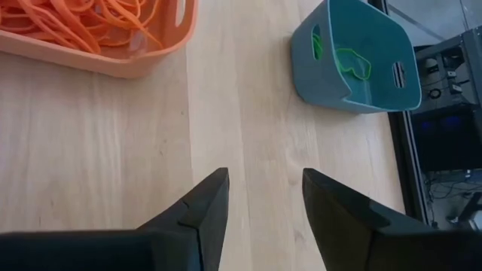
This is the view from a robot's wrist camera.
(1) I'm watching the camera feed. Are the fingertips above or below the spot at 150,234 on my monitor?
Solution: Above.
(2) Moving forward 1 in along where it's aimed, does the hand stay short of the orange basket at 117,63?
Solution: Yes.
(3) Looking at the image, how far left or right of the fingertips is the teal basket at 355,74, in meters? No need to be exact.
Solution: Right 0.13 m.
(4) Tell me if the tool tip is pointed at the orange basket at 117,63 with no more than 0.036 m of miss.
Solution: No.
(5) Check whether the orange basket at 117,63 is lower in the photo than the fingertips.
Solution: No.
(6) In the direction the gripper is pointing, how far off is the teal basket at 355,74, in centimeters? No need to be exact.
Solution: ~22 cm.
